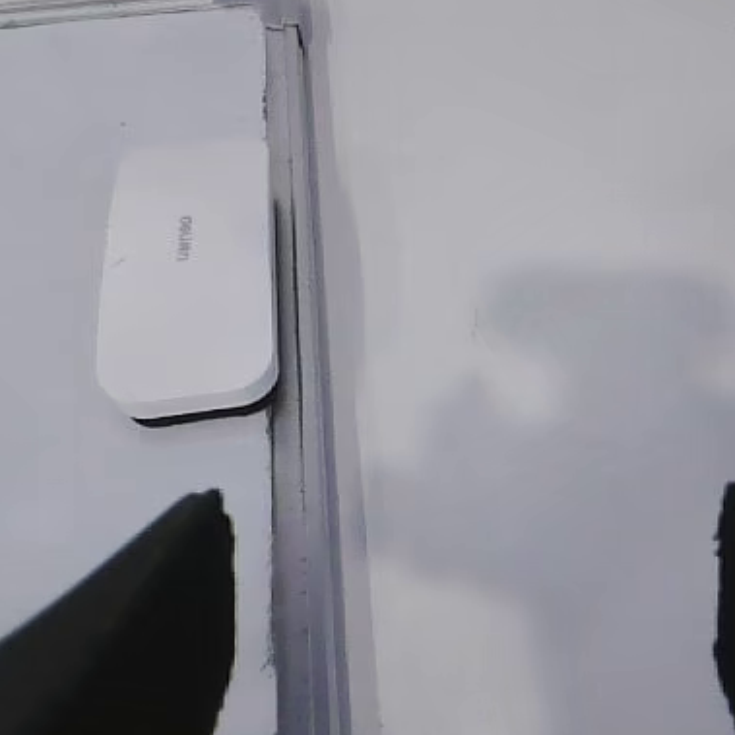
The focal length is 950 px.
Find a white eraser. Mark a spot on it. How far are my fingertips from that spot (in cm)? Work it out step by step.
Where the fingertips would meet: at (472, 549), depth ≈ 12.1 cm
White eraser: at (187, 309), depth ≈ 34.0 cm
Ahead = object depth - fingertip depth = 34.0 - 12.1 = 21.9 cm
Right of the fingertips ≈ -10.4 cm
Down from the fingertips ≈ -4.0 cm
Straight-line distance = √(ahead² + right² + down²) = √(21.9² + (-10.4)² + (-4.0)²) = 24.6 cm
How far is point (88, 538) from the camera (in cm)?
31.8
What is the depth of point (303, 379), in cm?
35.5
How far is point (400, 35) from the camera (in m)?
0.493
